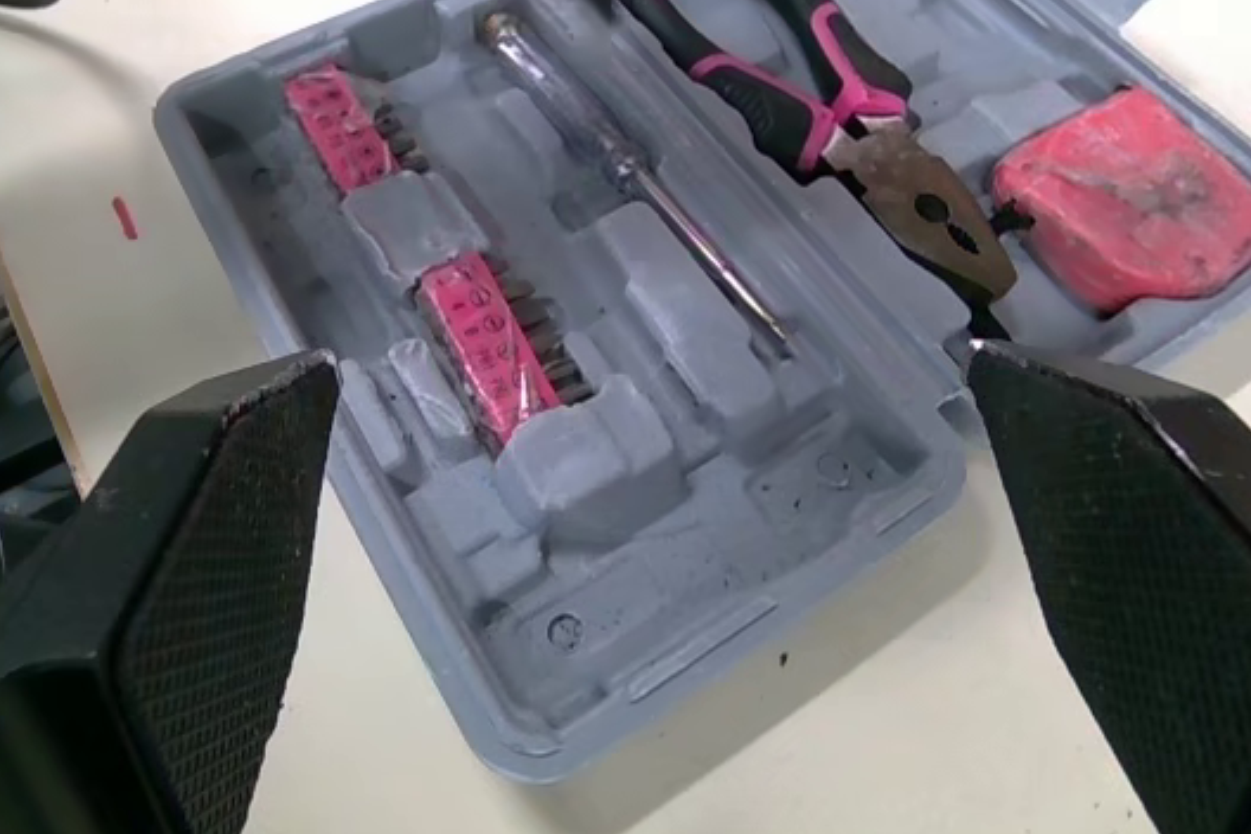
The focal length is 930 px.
<question>To slide the red tape measure to the nearest side edge of the photo, which way should it move, left or right?
1: right 2: left</question>
<answer>1: right</answer>
<question>If a hook dragged the red tape measure horizontally until it reached the nearer side edge of the picture, would it move right or left?
1: right 2: left</question>
<answer>1: right</answer>
